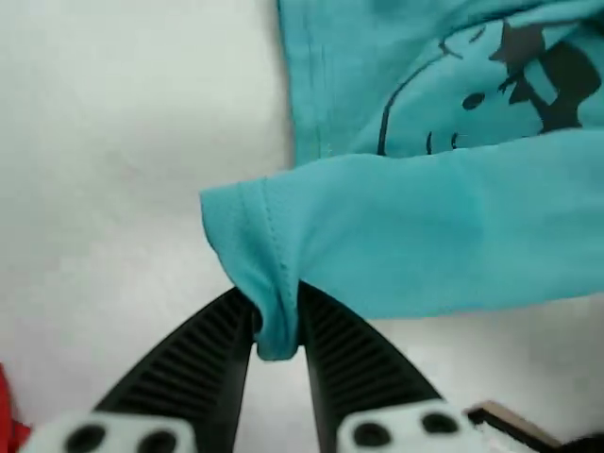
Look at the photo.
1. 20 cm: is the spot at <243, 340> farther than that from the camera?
no
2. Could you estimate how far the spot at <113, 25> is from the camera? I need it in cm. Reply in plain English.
22.4 cm, roughly.
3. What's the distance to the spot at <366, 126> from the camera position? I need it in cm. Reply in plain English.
Its depth is about 21.6 cm.
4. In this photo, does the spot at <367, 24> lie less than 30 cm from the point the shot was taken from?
yes
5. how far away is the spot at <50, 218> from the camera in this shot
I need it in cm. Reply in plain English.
About 24.9 cm from the camera.
